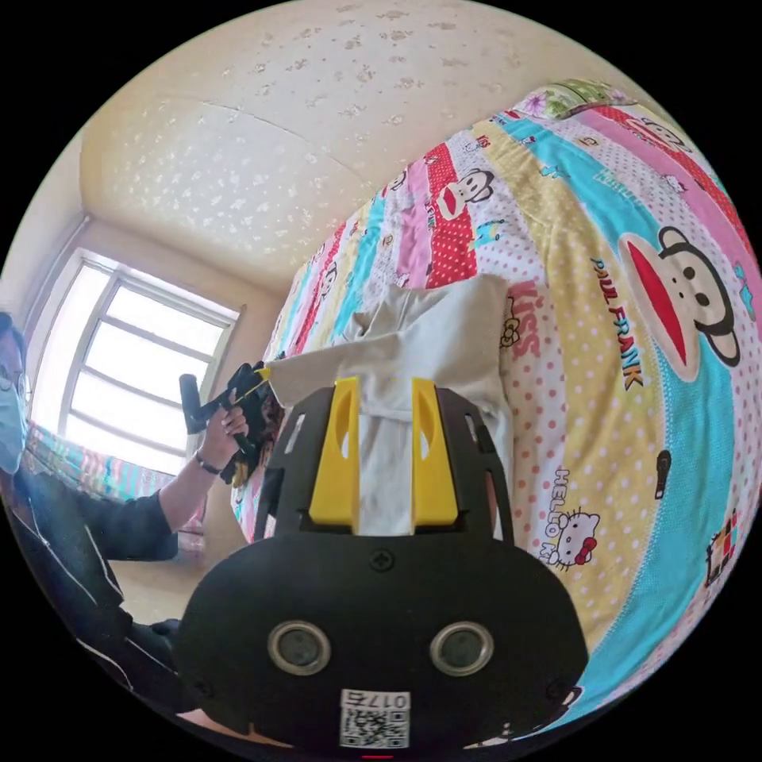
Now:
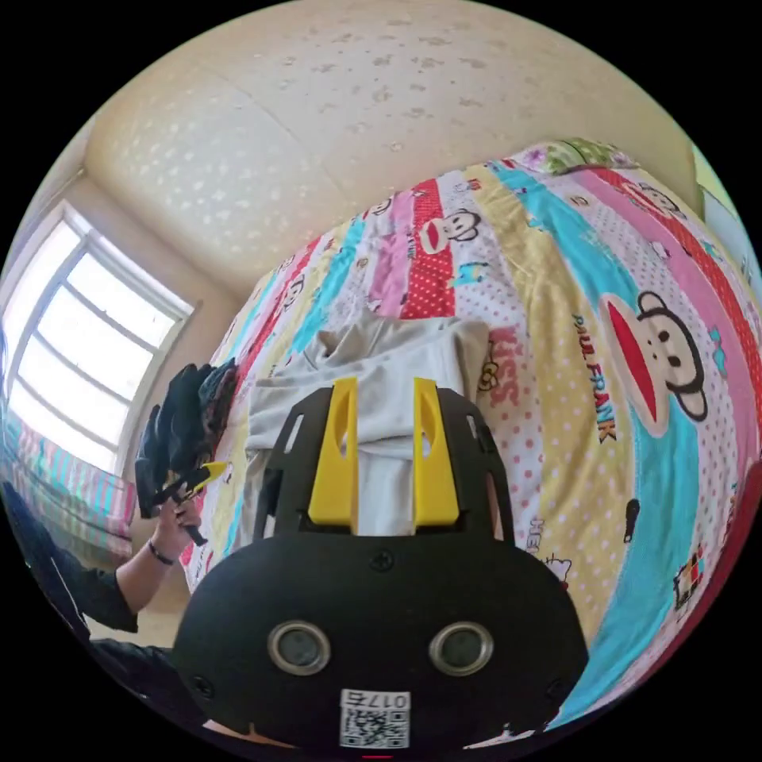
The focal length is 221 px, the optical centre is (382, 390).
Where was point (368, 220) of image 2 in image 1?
[387, 196]
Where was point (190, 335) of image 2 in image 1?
[240, 338]
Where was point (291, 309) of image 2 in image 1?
[329, 297]
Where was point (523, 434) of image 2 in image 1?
[546, 385]
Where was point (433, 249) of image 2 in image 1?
[452, 215]
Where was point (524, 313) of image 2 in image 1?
[541, 265]
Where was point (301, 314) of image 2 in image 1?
[338, 300]
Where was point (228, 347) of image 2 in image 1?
[277, 342]
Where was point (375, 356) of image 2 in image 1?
[404, 329]
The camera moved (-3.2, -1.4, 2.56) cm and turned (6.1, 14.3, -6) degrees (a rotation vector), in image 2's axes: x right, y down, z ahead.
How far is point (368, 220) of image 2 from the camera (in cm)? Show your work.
Match in image 1: (387, 196)
Lens distortion: too large to triangulate
Depth by eye ≈ 76.0 cm
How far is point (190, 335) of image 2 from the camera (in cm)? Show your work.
Match in image 1: (240, 338)
Lens distortion: too large to triangulate
Depth by eye ≈ 125.4 cm
